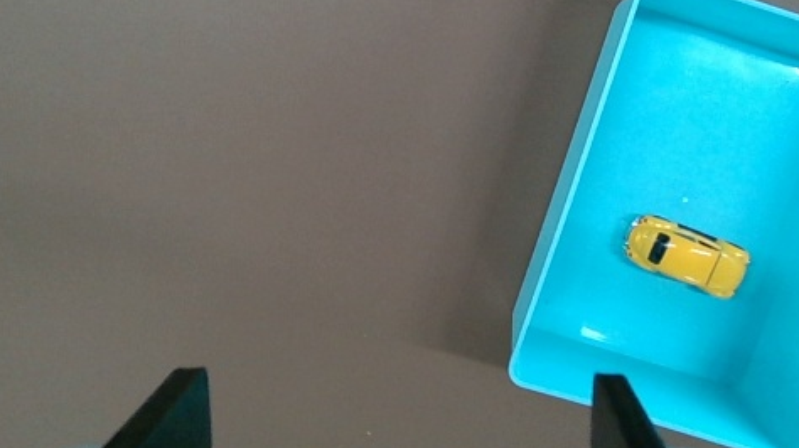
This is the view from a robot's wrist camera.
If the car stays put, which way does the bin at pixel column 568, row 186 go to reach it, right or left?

right

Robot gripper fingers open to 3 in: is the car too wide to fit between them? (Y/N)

N

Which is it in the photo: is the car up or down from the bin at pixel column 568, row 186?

down

